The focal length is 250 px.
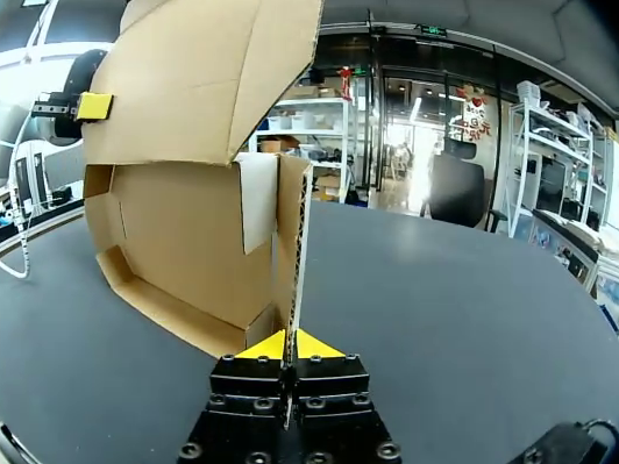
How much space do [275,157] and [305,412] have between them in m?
0.104

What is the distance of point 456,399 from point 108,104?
0.334 metres

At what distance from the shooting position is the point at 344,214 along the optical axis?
514 mm

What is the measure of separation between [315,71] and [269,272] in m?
2.831

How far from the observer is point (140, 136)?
113 mm

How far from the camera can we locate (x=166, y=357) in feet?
0.467

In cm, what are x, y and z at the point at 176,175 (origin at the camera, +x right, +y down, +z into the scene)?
(-9.7, -4.4, 15.9)

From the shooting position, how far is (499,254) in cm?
34.8

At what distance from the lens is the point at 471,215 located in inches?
60.60

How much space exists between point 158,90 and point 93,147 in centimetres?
11.3

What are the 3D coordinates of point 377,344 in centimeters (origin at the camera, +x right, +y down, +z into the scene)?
(5.4, 8.7, 17.2)

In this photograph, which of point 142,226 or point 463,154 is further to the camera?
point 463,154

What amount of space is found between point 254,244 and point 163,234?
0.405 feet

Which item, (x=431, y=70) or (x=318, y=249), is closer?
(x=318, y=249)

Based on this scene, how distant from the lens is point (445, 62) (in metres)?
2.377

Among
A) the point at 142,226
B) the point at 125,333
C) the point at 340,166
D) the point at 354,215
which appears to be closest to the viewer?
the point at 125,333

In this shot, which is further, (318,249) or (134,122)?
(318,249)

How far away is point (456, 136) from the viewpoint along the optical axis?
2462 mm

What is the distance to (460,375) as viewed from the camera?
0.438 ft

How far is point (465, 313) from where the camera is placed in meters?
0.204

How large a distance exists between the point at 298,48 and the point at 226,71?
37mm

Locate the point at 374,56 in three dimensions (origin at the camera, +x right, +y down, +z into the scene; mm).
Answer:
(845, -2206, 2424)

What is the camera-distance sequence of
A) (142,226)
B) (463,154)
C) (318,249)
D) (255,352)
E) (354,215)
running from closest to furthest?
(255,352) < (142,226) < (318,249) < (354,215) < (463,154)
